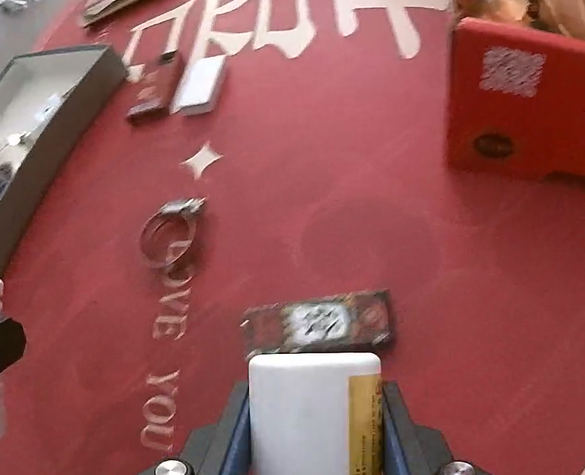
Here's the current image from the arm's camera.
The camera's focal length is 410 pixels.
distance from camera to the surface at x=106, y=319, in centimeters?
roughly 21.6 cm

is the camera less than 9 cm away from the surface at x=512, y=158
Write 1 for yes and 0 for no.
0

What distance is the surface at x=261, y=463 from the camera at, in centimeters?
roughly 8.9 cm

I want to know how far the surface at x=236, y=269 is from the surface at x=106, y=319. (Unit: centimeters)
roughly 8.4 cm

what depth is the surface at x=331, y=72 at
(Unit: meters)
roughly 0.255 m

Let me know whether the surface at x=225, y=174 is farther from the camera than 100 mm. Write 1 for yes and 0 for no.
1

